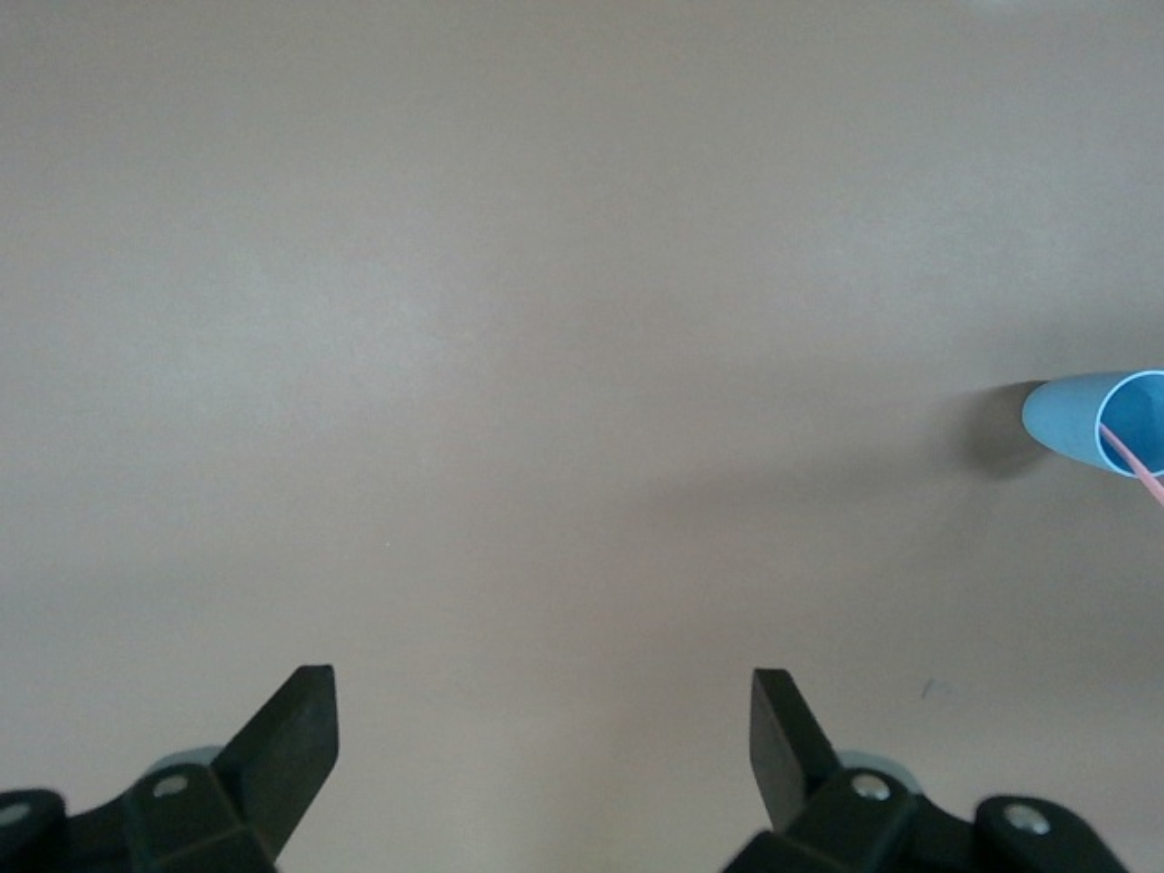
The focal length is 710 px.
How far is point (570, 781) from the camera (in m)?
0.634
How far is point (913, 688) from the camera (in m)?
0.630
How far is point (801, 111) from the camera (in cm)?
56.3
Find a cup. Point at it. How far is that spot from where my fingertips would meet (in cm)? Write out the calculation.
Where the fingertips would meet: pixel (543, 710), depth ≈ 16.4 cm
Cup: pixel (1090, 421), depth ≈ 50.5 cm
Ahead = object depth − fingertip depth = 50.5 − 16.4 = 34.1 cm
Right of the fingertips ≈ 37.4 cm
Down from the fingertips ≈ -7.9 cm
Distance = √(ahead² + right² + down²) = √(34.1² + 37.4² + (-7.9)²) = 51.2 cm
